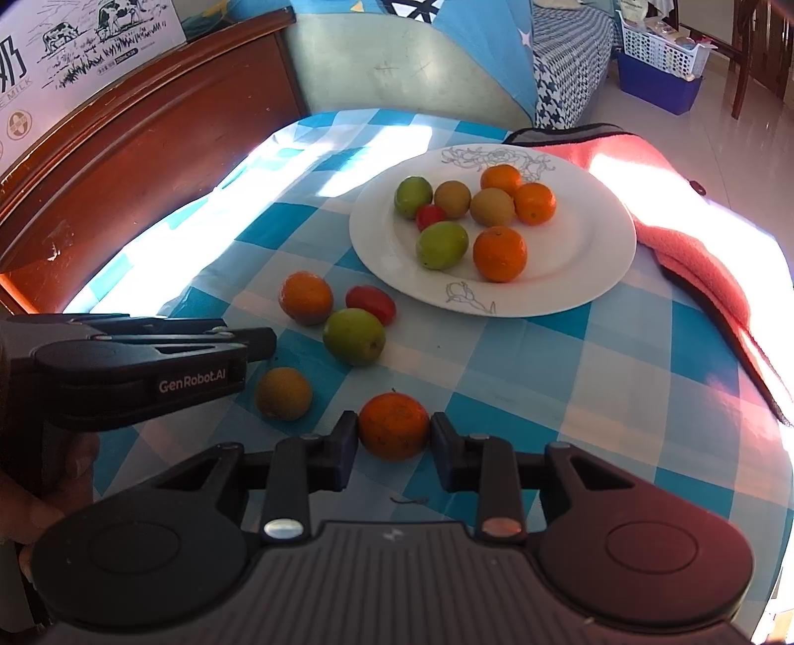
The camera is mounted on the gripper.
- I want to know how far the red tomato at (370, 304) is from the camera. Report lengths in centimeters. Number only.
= 20.3
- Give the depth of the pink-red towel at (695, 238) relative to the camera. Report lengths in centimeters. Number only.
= 17.7
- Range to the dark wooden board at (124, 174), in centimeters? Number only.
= 27.7
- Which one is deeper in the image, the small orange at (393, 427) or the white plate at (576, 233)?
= white plate
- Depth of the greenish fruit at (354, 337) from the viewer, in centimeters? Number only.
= 18.4
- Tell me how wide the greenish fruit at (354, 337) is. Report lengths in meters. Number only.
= 0.033
